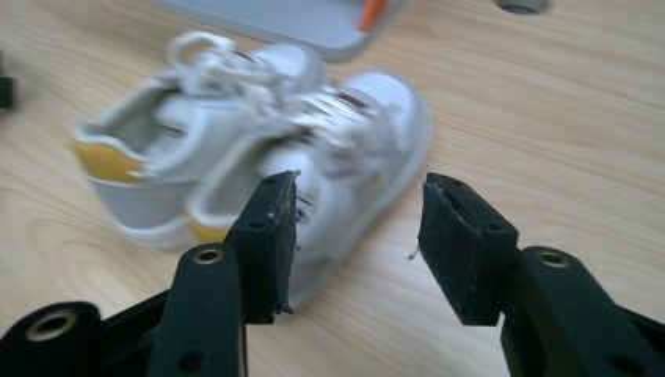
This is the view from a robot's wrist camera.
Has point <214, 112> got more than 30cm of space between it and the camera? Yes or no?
no
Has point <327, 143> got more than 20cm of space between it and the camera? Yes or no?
no
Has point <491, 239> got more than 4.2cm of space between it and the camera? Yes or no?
yes
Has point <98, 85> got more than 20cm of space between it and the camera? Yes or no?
yes
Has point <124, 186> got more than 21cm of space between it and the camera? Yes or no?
no
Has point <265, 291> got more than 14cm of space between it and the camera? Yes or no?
no
